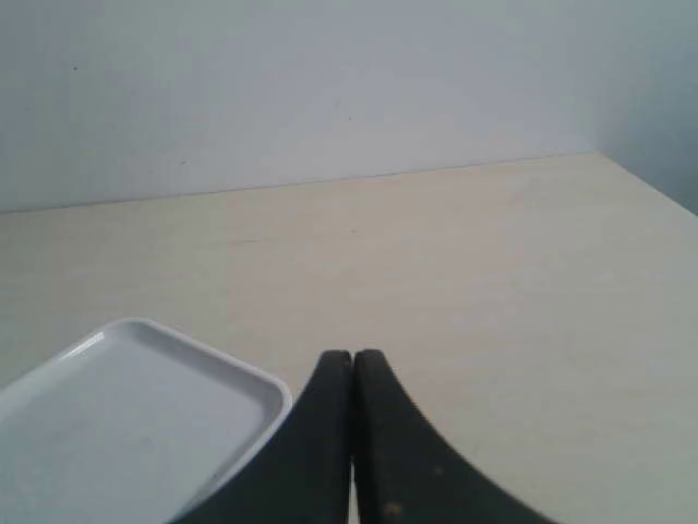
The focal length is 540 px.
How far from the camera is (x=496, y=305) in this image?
1.445ft

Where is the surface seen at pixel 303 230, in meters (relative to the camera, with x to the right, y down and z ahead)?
(-0.046, -0.012, 0.572)

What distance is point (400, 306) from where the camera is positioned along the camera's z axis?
1.467ft

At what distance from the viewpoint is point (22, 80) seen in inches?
22.51

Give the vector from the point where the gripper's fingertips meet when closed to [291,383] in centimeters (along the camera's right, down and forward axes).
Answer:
(-4.1, 6.6, 26.0)

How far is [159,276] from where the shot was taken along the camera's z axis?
1.687 feet

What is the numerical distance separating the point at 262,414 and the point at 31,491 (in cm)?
13.9

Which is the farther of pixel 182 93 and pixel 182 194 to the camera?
pixel 182 194

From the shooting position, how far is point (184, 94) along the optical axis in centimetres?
59.7

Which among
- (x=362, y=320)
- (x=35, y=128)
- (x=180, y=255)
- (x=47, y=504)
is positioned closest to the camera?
(x=47, y=504)

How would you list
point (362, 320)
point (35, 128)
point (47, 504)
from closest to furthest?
point (47, 504) < point (362, 320) < point (35, 128)

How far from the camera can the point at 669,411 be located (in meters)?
0.339

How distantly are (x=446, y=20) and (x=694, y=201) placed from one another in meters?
0.447

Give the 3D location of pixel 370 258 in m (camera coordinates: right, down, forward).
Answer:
(0.022, 0.015, 0.515)

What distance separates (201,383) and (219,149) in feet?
1.084

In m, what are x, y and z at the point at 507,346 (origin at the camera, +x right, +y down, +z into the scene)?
(0.118, 0.077, 0.398)

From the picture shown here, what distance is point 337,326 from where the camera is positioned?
430 mm

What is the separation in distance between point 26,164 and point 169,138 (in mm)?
166

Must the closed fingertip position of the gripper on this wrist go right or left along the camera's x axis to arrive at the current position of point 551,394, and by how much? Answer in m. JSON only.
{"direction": "right", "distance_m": 0.133}

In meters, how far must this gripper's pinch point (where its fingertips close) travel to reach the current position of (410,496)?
0.055

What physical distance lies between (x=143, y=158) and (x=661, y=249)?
21.83 inches

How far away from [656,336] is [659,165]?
39.8 centimetres

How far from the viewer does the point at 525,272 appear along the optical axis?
477 mm

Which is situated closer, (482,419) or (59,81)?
(482,419)

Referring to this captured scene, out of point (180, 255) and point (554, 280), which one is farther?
point (180, 255)

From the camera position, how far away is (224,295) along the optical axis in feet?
1.577

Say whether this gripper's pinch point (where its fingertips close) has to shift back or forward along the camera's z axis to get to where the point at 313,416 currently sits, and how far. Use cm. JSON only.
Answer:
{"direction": "back", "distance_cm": 3.3}
